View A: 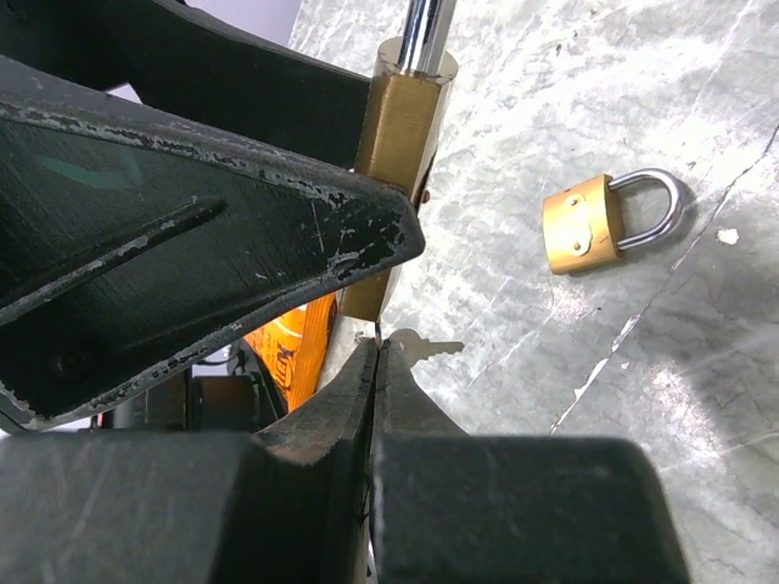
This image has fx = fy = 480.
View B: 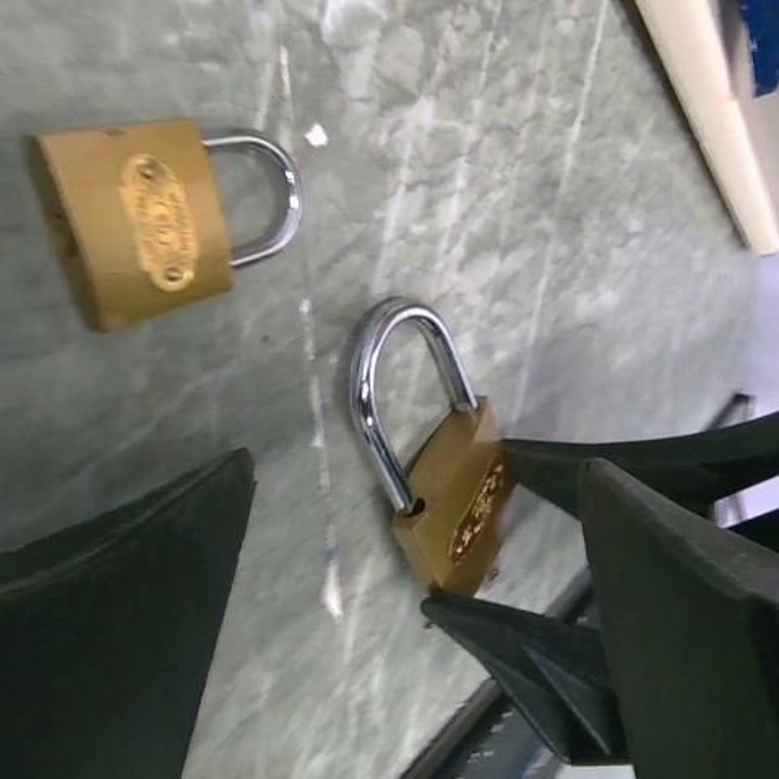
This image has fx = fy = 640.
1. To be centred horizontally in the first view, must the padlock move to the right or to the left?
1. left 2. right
1.
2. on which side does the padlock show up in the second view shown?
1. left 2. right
1.
